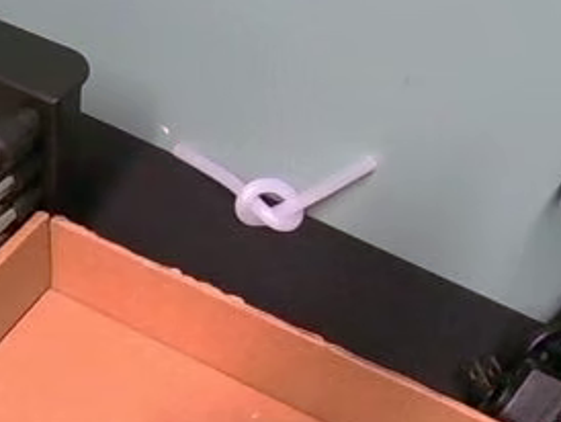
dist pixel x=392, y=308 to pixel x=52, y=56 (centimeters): 17.1
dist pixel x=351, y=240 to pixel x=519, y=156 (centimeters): 8.8
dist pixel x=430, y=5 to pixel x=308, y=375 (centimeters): 13.7
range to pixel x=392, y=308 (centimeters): 34.7
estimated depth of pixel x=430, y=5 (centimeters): 29.7
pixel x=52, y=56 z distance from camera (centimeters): 28.6
